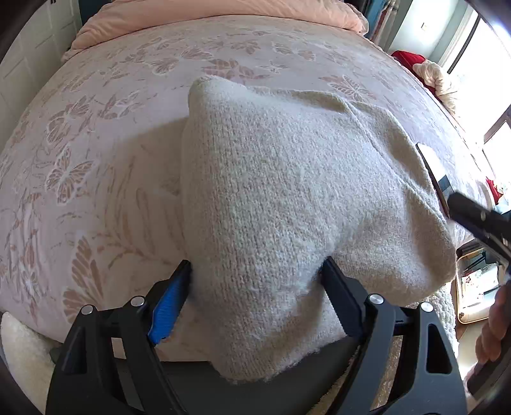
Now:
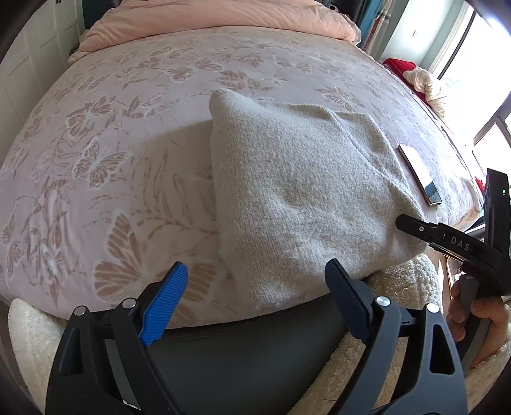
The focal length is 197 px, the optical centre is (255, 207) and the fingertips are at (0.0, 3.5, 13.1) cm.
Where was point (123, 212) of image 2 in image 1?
[84, 235]
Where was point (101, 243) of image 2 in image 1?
[66, 268]
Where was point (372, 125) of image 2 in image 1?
[394, 121]
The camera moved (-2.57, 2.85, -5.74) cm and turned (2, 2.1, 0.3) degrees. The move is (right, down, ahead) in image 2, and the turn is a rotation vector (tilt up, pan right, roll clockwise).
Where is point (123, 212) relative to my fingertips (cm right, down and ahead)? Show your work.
Same point in image 1: (84, 235)
Lens distortion: too large to triangulate
Estimated depth ≈ 19.7 cm
Right of the camera ≈ -15.7 cm
Down from the camera ≈ 0.6 cm
Offset = (right, down, depth) - fingertips = (-15.7, 0.6, 19.7) - (0.0, 3.5, 13.1) = (-15.7, -2.9, 6.6) cm
Between the fingers? no
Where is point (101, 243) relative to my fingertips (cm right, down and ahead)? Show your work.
Same point in image 1: (66, 268)
Lens distortion: too large to triangulate
Estimated depth ≈ 17.5 cm
Right of the camera ≈ -17.9 cm
Down from the camera ≈ 4.2 cm
Offset = (right, down, depth) - fingertips = (-17.9, 4.2, 17.5) - (0.0, 3.5, 13.1) = (-17.9, 0.7, 4.4) cm
Between the fingers? no
